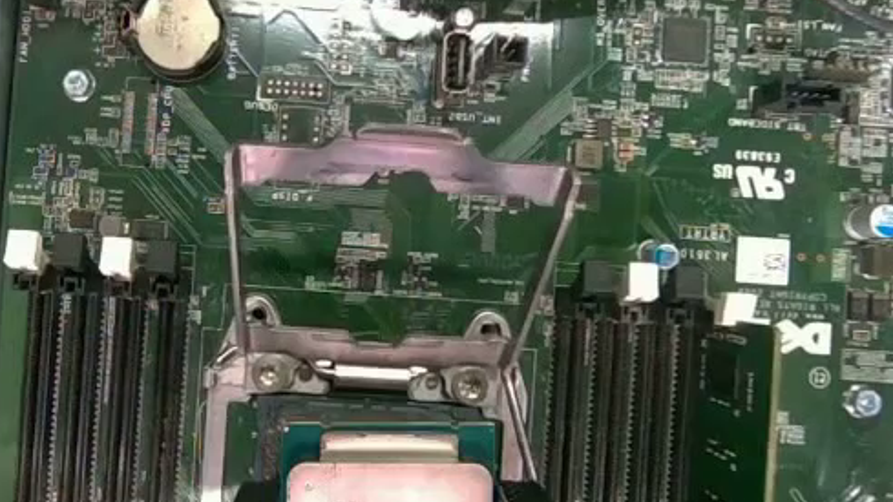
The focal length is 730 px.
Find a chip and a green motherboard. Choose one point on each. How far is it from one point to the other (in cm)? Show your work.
Chip: at (683, 31), depth: about 17.8 cm
Green motherboard: at (733, 126), depth: about 17.8 cm
Difference across the image: about 2.7 cm
Depth difference = 17.8 - 17.8 = 0.0 cm
Distance = sqrt(difference across the image^2 + depth difference^2) = sqrt(2.7^2 + 0.0^2) = 2.7 cm
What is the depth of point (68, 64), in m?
0.175
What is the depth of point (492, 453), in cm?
14.7
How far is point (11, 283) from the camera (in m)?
0.172
